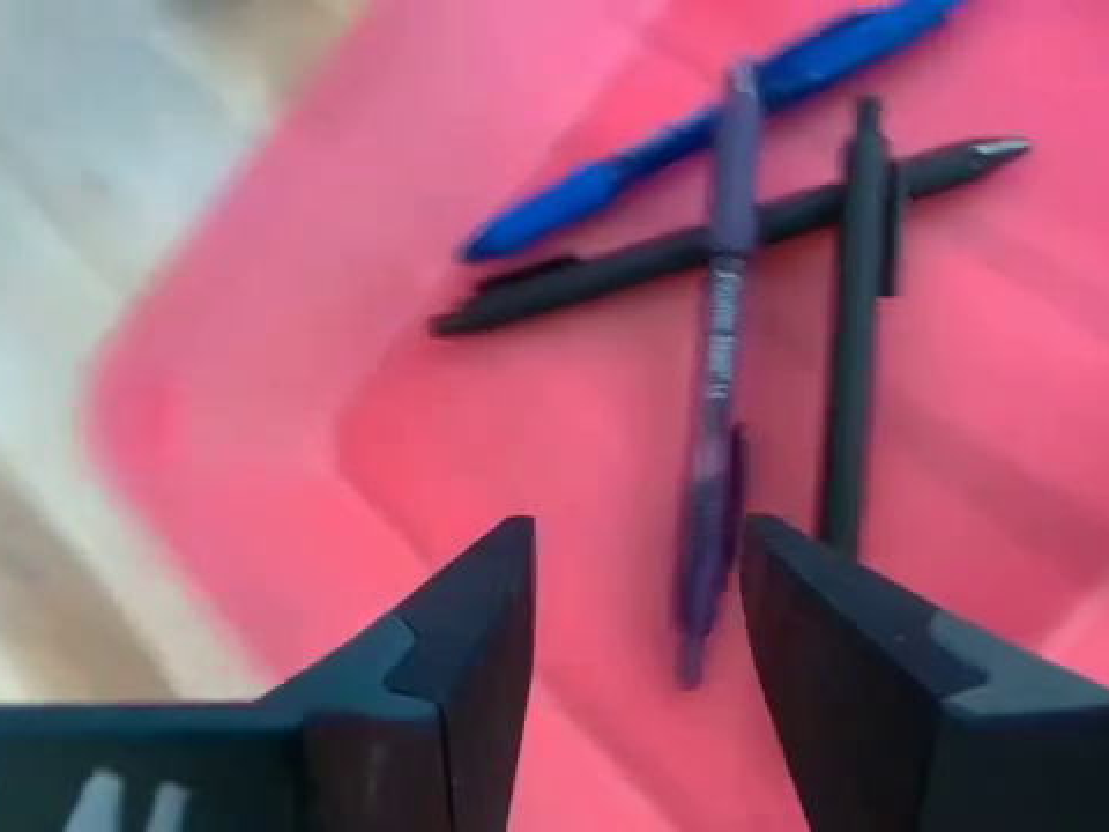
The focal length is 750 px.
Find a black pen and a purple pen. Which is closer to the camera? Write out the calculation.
Black pen: at (564, 280), depth ≈ 18.5 cm
Purple pen: at (712, 493), depth ≈ 16.3 cm
Comparison: 16.3 < 18.5
Closer: purple pen
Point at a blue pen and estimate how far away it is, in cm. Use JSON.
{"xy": [835, 47], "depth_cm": 16.9}
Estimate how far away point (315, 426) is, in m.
0.21
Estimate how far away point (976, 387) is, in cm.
16.2
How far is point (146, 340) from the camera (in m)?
0.23
